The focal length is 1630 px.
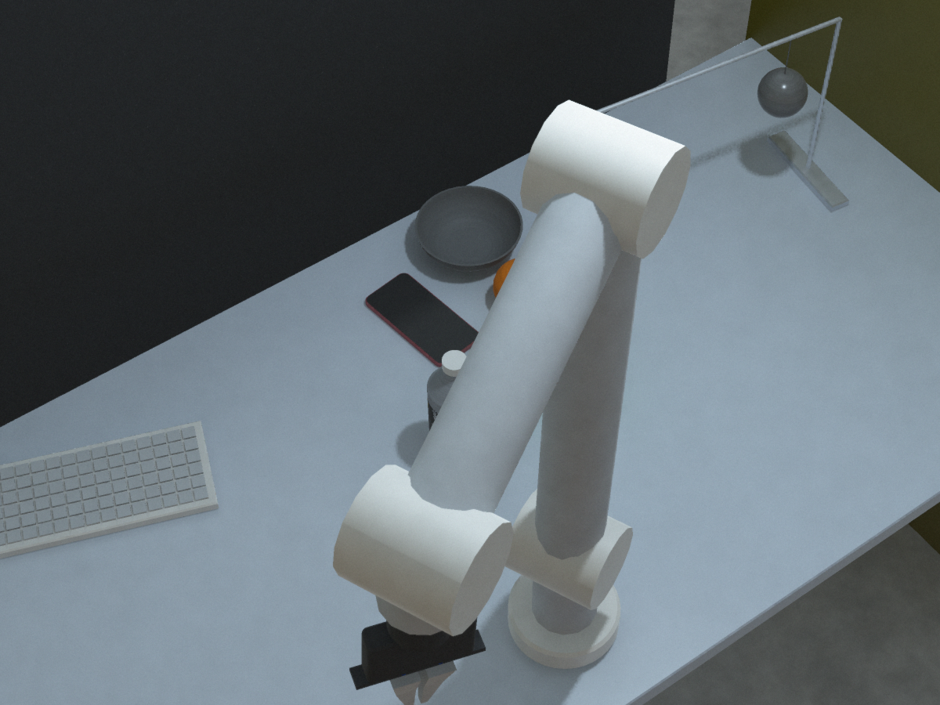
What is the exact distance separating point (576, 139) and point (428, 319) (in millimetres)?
881

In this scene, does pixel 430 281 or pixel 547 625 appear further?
pixel 430 281

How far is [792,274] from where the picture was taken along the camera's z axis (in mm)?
2229

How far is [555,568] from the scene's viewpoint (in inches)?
68.30

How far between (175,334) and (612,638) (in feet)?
3.112

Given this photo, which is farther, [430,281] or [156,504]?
[430,281]

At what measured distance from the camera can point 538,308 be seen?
50.95 inches

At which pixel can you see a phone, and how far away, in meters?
(421,318), 2.179 meters

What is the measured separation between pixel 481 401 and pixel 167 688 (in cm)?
76.3

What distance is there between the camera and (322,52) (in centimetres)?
227.8

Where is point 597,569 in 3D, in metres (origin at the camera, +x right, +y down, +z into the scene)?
(0.134, 0.229, 1.716)

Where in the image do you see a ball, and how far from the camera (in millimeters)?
(782,92), 2142 millimeters

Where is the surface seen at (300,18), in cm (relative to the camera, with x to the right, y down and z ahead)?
(-23.0, -45.3, 220.9)

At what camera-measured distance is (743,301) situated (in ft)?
7.221

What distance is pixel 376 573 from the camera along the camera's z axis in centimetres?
126.1

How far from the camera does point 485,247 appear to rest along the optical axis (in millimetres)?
2261

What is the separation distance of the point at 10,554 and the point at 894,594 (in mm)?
1485

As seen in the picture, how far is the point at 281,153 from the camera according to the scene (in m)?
2.368

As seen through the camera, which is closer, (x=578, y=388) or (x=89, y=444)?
(x=578, y=388)
